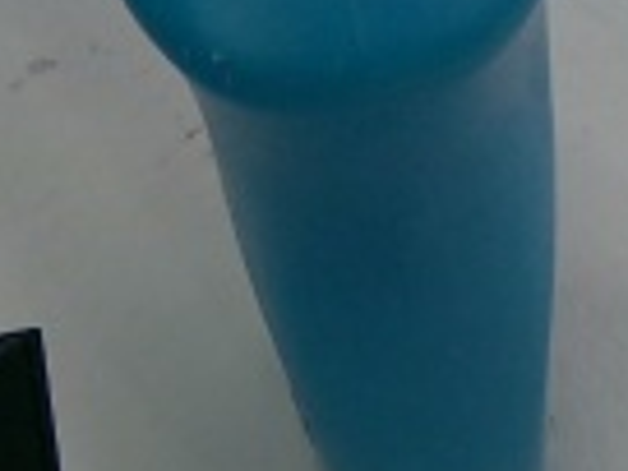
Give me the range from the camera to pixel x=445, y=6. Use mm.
99 mm.
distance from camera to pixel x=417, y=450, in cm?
15.5 cm.
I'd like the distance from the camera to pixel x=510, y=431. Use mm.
160 mm.
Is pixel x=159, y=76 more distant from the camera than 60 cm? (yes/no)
No.
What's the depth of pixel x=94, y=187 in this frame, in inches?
11.6 in.
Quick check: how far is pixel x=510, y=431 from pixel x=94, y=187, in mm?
171 mm.
